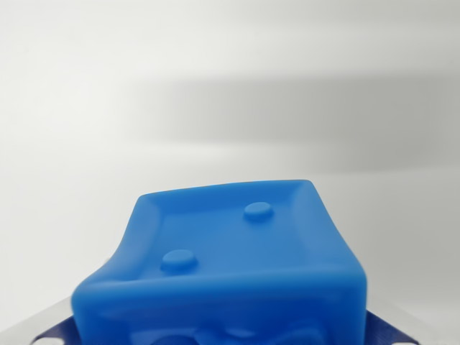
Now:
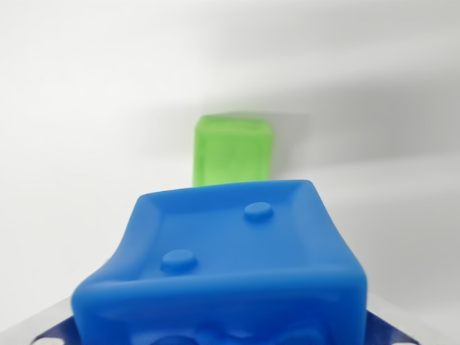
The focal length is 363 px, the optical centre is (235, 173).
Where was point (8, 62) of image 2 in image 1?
out of view
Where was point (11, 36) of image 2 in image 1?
out of view
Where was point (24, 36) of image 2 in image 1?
out of view
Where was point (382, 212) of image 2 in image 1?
out of view
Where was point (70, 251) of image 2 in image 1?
out of view
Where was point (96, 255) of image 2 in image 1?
out of view
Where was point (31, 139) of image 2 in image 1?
out of view
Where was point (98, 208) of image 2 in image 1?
out of view
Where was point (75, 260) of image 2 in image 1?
out of view
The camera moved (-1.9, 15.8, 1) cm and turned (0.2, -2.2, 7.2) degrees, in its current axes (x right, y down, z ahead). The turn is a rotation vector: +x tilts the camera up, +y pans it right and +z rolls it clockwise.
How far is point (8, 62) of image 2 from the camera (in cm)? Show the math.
Same point in image 1: out of view, so can't triangulate
Depth ≈ 28.5 cm
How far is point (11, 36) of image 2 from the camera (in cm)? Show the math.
Same point in image 1: out of view, so can't triangulate
Depth ≈ 28.0 cm
